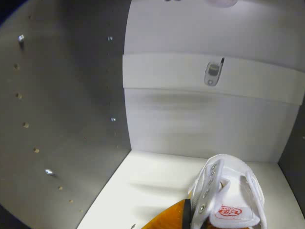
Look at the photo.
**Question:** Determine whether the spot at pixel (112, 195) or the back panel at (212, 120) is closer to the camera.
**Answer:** the spot at pixel (112, 195)

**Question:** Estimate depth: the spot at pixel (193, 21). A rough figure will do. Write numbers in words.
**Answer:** twenty-three centimetres

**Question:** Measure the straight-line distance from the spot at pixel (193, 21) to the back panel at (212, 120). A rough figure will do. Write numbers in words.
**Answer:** twenty-one centimetres

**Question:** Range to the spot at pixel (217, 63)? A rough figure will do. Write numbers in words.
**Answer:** twenty-four centimetres

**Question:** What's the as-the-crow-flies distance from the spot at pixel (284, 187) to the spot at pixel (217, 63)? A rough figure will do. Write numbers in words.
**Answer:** twenty-eight centimetres

